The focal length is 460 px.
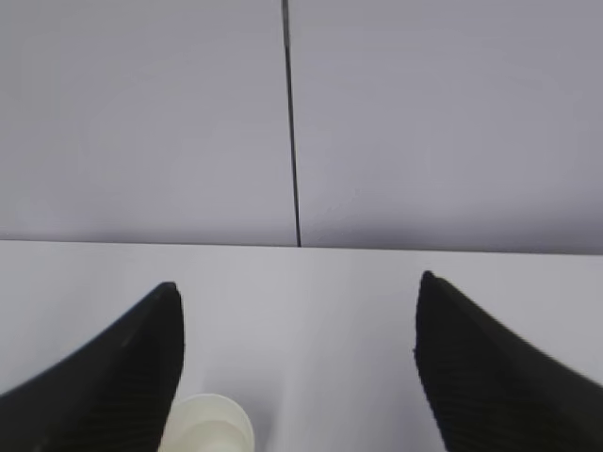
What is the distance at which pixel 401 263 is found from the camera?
49.6 cm

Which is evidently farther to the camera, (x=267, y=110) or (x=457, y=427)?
(x=267, y=110)

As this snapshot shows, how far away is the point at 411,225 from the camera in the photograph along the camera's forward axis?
20.49 inches

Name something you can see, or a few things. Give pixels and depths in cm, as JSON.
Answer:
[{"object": "paper cup", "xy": [208, 427], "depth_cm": 33.6}]

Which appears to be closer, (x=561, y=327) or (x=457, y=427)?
(x=457, y=427)

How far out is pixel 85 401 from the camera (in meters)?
0.069

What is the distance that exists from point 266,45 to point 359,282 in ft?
0.823

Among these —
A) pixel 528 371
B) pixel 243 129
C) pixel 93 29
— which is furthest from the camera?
pixel 243 129

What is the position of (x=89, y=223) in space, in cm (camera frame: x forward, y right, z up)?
(54.8, -25.2, -1.7)

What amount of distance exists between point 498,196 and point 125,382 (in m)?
0.465

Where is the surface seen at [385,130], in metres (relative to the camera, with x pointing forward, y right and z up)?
(0.426, 0.076, 0.072)

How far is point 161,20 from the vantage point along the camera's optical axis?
0.358 metres

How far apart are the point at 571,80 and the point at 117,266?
47.6 centimetres

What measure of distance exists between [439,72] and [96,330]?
399 millimetres

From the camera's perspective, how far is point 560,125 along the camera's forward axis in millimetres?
414

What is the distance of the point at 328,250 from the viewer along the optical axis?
0.513 m

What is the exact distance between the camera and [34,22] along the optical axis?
36.7 centimetres

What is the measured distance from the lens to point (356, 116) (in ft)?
1.364
